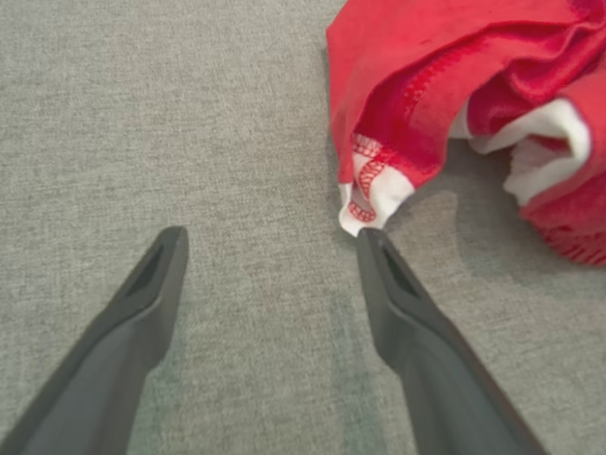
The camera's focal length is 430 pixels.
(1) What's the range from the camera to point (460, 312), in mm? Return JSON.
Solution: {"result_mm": 134}
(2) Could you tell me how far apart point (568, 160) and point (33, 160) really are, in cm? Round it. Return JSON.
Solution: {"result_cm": 15}
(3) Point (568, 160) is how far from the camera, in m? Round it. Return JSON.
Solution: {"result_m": 0.10}
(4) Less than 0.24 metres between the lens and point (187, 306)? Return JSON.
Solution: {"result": true}
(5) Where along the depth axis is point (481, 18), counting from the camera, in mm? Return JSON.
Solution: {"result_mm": 124}
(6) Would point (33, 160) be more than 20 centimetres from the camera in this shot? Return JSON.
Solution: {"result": false}
